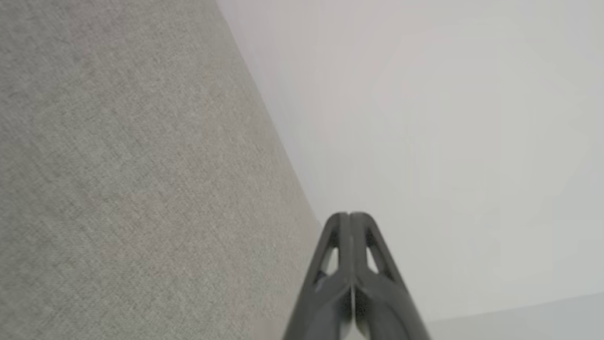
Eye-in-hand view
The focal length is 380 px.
point (263, 148) depth value (millimeters):
373
point (390, 8) depth value (millimeters):
498
point (403, 221) depth value (millimeters):
696
point (254, 252) depth value (millimeters):
305
